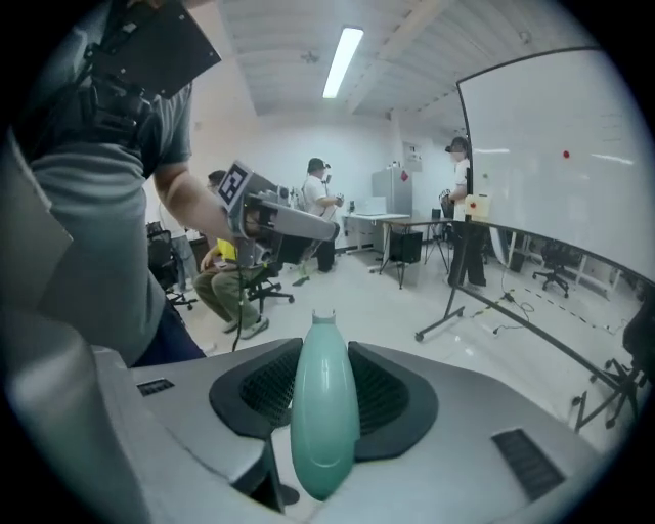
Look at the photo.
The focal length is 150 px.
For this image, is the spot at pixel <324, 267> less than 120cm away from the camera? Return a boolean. false
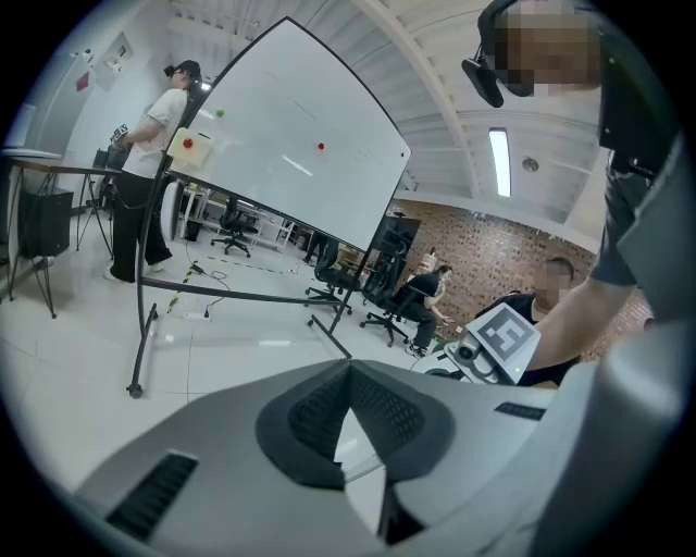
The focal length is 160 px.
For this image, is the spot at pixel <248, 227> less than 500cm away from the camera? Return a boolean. true
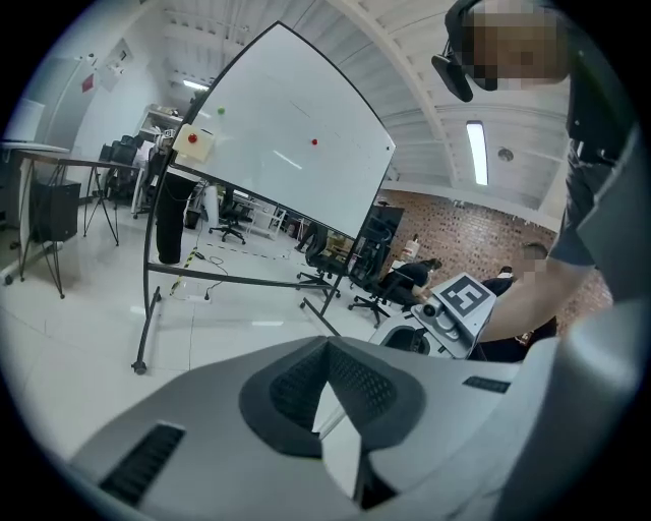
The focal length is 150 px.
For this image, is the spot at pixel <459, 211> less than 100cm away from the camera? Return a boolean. false
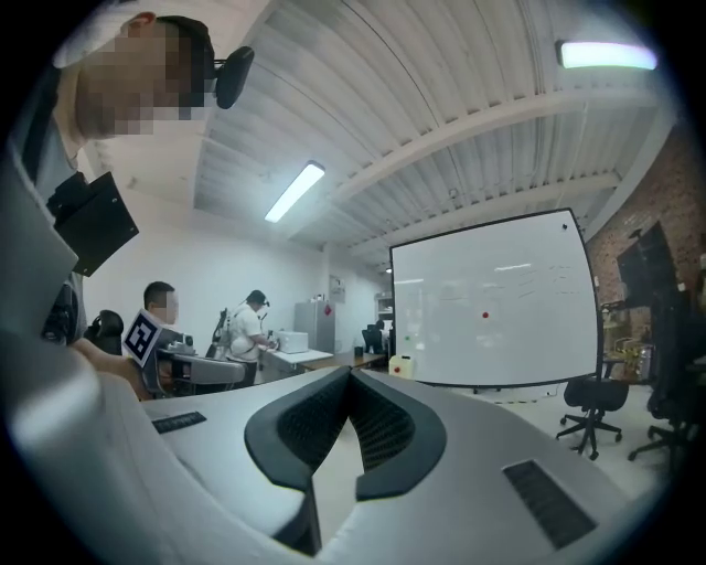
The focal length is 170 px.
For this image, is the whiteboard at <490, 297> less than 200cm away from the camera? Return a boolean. true
